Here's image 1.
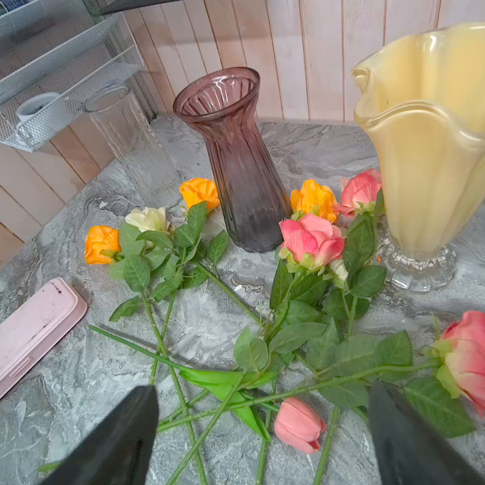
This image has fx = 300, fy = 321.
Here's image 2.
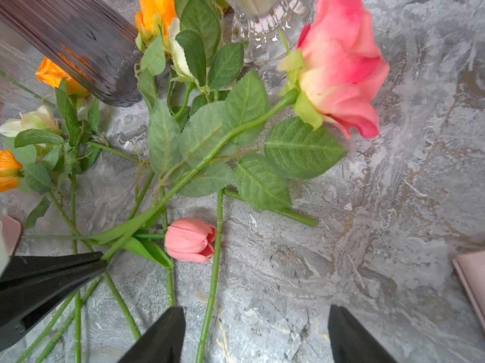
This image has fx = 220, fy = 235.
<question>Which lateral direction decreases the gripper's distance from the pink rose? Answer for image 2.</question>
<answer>right</answer>
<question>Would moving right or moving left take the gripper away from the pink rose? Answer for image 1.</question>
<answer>left</answer>
